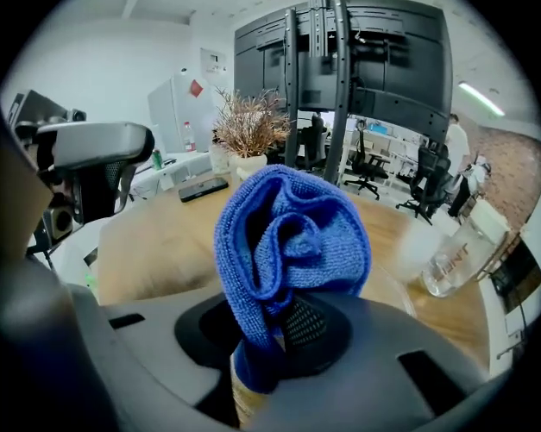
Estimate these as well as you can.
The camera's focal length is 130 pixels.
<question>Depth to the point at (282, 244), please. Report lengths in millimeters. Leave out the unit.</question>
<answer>78</answer>
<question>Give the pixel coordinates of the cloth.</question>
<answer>(288, 246)</answer>
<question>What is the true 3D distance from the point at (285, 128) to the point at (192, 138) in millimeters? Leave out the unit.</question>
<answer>690</answer>
